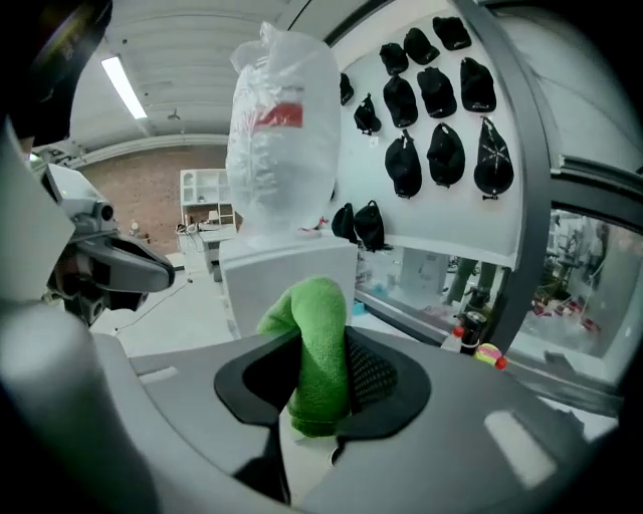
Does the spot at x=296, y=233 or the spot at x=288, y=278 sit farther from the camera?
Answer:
the spot at x=296, y=233
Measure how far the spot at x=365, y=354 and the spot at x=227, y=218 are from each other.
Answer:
132.0 inches
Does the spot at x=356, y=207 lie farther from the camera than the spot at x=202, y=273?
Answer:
no
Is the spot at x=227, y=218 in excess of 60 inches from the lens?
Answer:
yes
